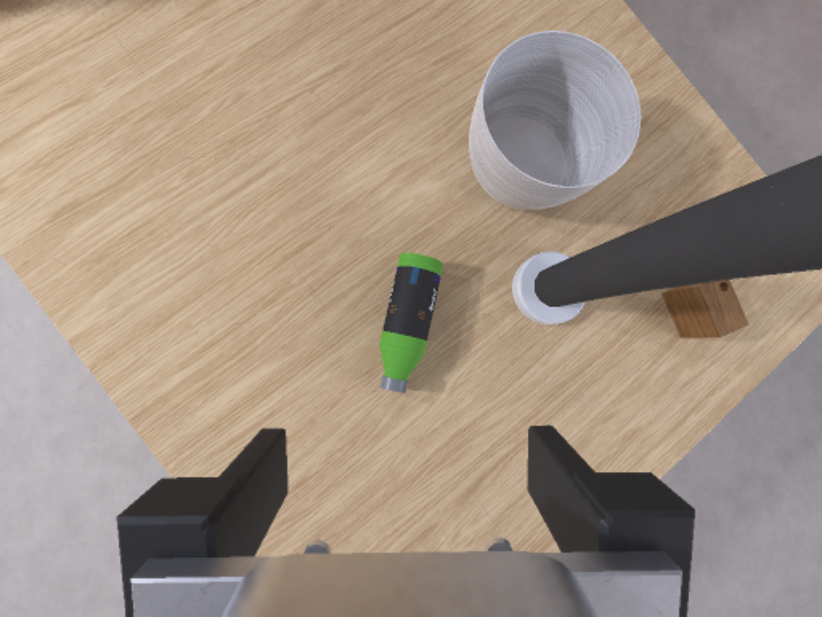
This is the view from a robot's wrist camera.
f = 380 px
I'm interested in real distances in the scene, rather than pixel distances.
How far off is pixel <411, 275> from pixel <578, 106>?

29.4 centimeters

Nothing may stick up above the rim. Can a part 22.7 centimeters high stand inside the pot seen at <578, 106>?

no

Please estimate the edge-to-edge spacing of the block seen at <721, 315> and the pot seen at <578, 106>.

17.1 centimeters

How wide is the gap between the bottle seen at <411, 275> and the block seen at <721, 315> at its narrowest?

29.5 centimeters

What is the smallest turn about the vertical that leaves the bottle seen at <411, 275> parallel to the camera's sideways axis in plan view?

78 degrees

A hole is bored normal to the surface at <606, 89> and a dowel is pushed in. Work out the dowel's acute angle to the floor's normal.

88 degrees

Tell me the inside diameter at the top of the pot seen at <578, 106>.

16.4 centimeters

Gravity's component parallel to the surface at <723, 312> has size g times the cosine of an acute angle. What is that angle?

90 degrees

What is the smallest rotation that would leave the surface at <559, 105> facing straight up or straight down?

73 degrees

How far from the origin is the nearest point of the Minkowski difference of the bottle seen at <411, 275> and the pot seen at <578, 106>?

10.2 centimeters

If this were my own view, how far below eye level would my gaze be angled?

82 degrees

